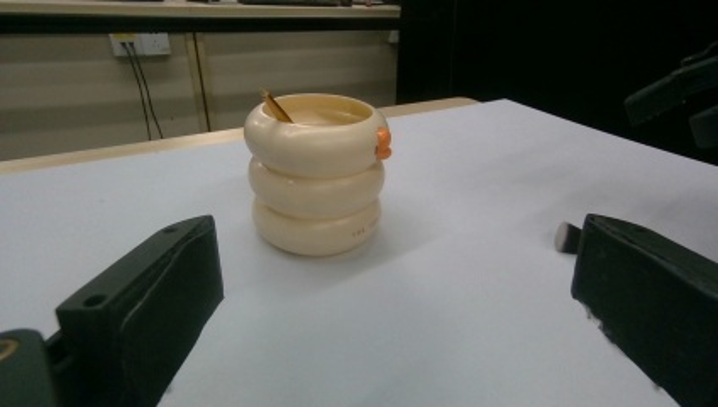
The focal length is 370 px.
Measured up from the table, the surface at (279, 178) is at 2.5 inches.
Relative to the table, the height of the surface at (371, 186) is 2.1 inches.
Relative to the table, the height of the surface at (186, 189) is 0.0 inches.
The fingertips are 4.5 inches off the table.
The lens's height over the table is 7.1 inches.
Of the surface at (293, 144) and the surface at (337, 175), the surface at (293, 144) is higher.
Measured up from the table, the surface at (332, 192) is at 2.3 inches.
